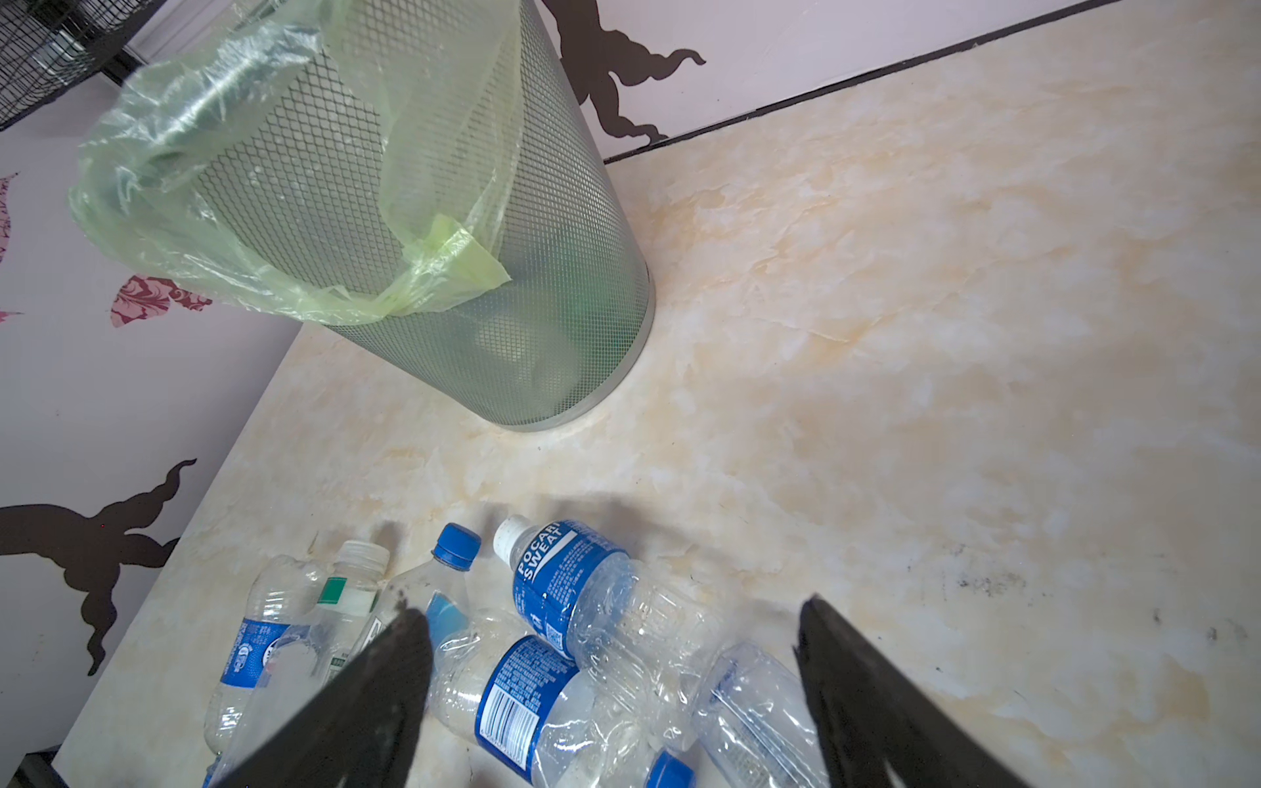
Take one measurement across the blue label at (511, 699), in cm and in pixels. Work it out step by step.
Physical size ≈ 3.9 cm
Opposite edges: (485, 688), (548, 716)
Apparent size = √((548 - 485)² + (716 - 688)²) = 69 px
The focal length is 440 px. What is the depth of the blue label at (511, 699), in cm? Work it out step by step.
Distance from the camera = focal length · physical size / apparent size = 440 · 3.9 / 69 = 24.9 cm
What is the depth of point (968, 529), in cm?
22.9
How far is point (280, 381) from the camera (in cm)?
66.2
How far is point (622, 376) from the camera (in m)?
0.371
